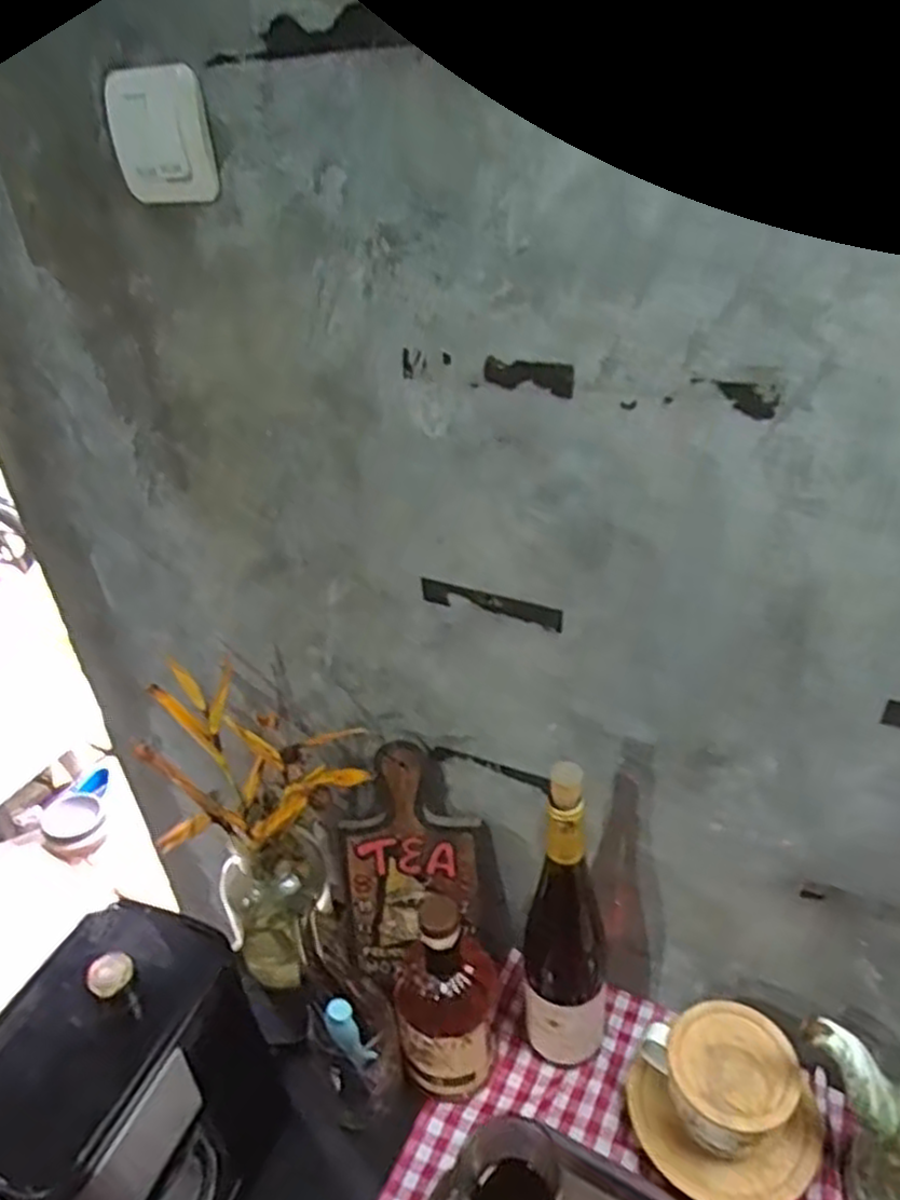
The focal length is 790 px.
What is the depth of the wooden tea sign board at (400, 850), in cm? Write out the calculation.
Edges: (387, 743), (387, 990)
Real size ≈ 24.2 cm
Size in the image = 990 - 743 = 247 px
Depth = focal length * real size / size in the image = 790 * 24.2 / 247 = 77.4 cm
